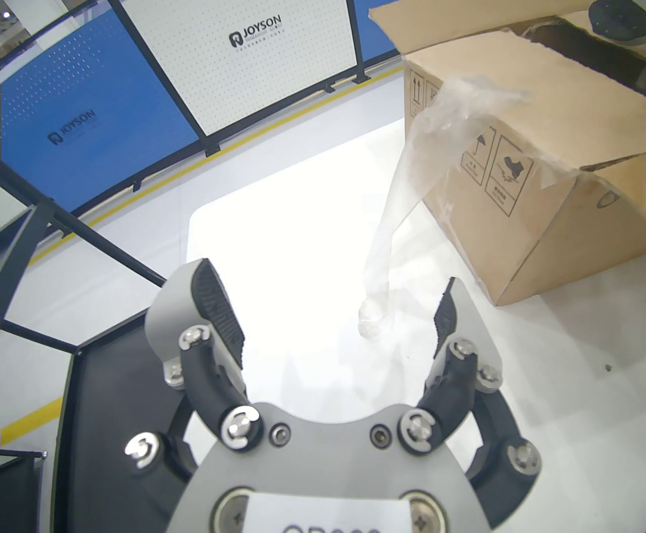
Q1. Estimate the real-world distance between pixel (524,466) and pixel (575,173). (in centimetres) No need to be exact.
A1. 14 cm

Q2. Estimate the real-world distance between pixel (322,115) and pixel (398,77). (in centimetres) No need to be exact.
A2. 73 cm

Q3. Estimate the real-world distance between pixel (467,58) and pixel (567,429). (in centimetres) No need to be exact.
A3. 33 cm

Q4. How big is the depth gap between pixel (567,429) and pixel (524,466) in centimetres? No need to be exact.
A4. 11 cm

